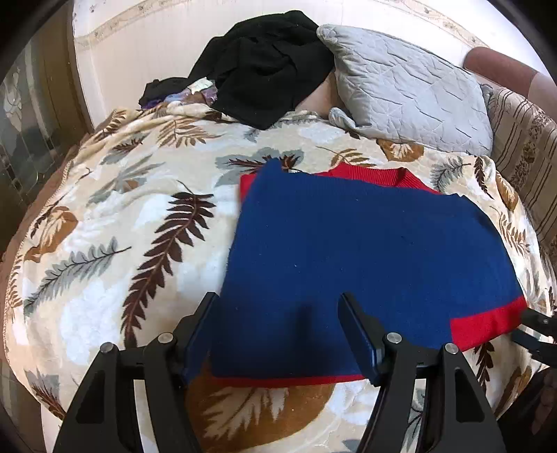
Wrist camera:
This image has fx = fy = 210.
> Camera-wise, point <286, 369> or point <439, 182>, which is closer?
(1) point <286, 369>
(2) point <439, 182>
1
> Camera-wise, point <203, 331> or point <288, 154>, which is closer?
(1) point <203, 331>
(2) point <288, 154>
1
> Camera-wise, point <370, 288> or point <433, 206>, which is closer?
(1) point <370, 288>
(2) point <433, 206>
1
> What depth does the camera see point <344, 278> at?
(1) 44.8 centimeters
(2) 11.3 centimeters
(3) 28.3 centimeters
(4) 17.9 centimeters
4
